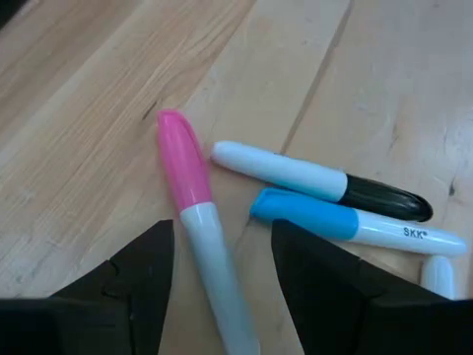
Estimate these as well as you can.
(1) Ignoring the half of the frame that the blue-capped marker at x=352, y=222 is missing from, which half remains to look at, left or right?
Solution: right
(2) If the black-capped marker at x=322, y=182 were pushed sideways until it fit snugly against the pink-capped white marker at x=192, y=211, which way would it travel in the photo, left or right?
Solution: left
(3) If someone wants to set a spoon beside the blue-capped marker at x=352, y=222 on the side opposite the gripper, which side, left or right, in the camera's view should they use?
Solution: right
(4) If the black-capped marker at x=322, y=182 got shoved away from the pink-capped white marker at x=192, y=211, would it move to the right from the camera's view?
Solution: yes
